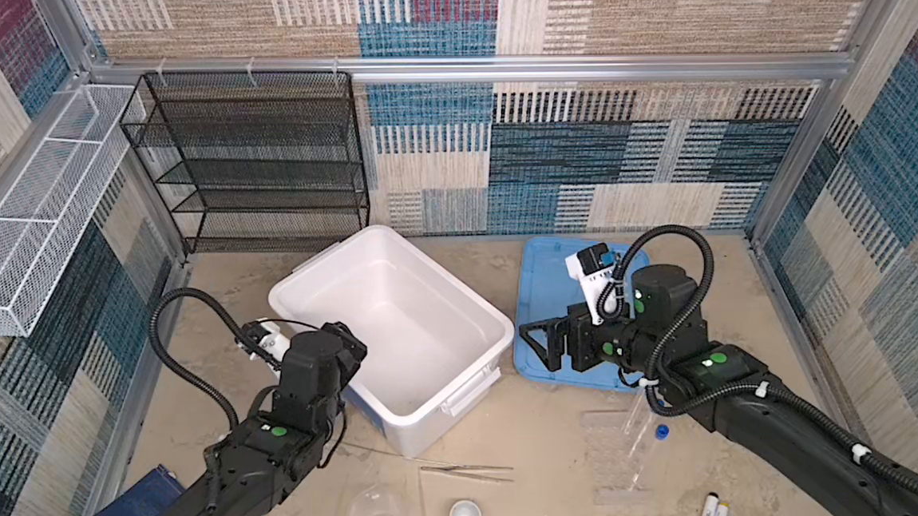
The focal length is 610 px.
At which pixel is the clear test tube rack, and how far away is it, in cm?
(621, 470), 90.9 cm
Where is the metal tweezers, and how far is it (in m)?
(472, 470), 0.918 m
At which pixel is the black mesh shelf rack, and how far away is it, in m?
(219, 147), 1.106 m
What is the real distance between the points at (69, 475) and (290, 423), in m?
0.476
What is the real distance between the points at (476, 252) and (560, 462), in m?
0.474
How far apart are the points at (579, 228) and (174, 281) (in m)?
0.842
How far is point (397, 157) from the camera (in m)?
1.135
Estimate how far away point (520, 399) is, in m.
1.006
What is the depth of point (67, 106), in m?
0.880
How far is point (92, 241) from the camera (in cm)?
97.9
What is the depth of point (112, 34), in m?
0.928
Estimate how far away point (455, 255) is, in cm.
121.6
